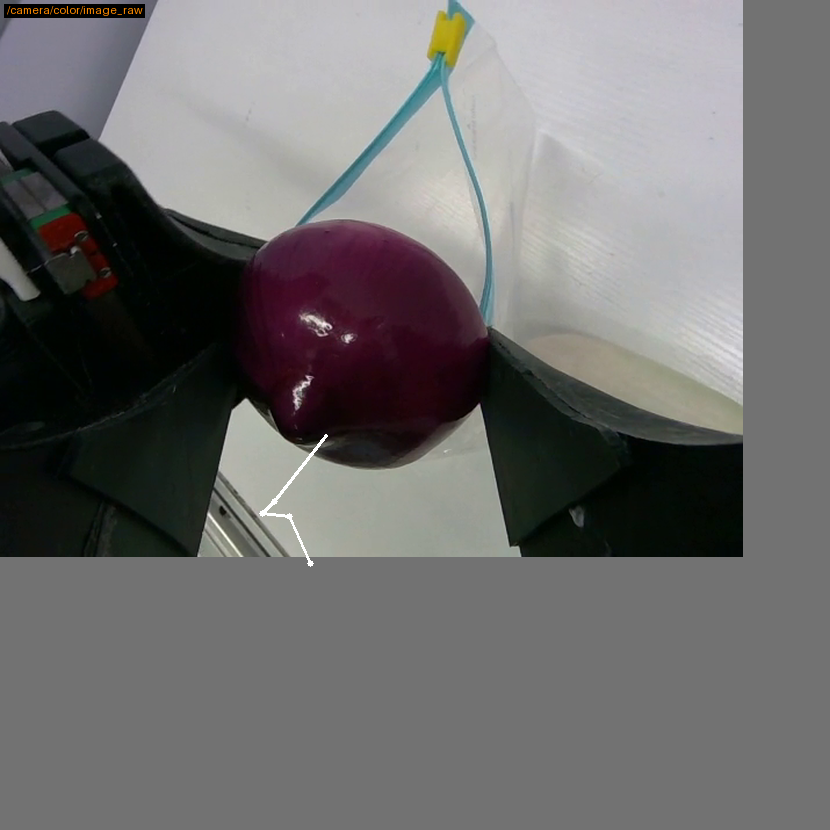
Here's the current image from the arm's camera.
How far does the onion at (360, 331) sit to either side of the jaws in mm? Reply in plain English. Looks like 2 mm to the right.
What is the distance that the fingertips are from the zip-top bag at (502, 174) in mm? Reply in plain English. Around 212 mm to the zip-top bag at (502, 174).
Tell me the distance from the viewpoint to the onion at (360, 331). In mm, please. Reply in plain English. I'd estimate 109 mm.
